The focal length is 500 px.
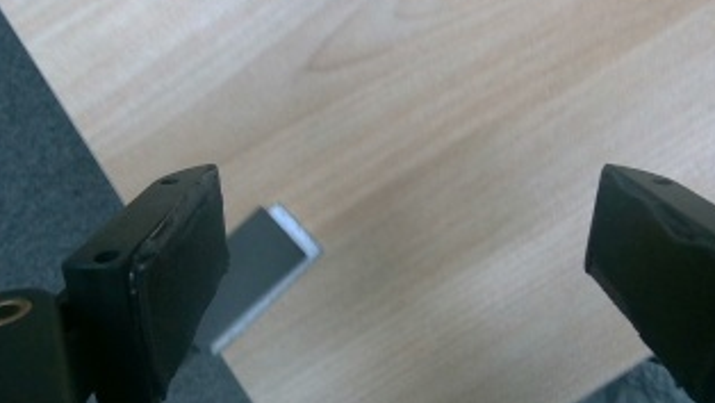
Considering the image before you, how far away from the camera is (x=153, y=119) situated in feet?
0.503

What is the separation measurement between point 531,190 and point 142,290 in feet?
0.382

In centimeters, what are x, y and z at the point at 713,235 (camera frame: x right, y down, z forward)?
(5.4, 0.5, 7.2)

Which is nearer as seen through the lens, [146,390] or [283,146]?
[146,390]

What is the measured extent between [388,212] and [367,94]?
37mm

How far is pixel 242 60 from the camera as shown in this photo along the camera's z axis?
152mm

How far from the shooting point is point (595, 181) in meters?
0.149

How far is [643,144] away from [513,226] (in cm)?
4.7

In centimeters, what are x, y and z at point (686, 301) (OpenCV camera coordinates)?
(5.1, 1.6, 7.5)

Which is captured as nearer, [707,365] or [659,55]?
[707,365]

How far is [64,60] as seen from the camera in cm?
15.4

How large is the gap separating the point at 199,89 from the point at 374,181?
0.199ft

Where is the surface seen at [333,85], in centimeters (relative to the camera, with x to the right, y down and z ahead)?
(-0.7, -3.5, 15.1)

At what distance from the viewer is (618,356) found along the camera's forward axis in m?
0.150

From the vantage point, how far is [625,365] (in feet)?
0.492

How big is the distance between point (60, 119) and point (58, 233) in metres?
0.181

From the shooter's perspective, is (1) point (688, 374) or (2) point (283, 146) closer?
(1) point (688, 374)

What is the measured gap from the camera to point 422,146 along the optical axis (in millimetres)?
151

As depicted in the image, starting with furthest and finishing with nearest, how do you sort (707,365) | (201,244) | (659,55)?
(659,55) > (201,244) > (707,365)

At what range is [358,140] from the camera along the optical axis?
15.1 cm

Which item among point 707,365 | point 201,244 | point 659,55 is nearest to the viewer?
point 707,365

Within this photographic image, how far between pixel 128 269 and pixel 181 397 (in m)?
0.837

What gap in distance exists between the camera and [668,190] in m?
0.088
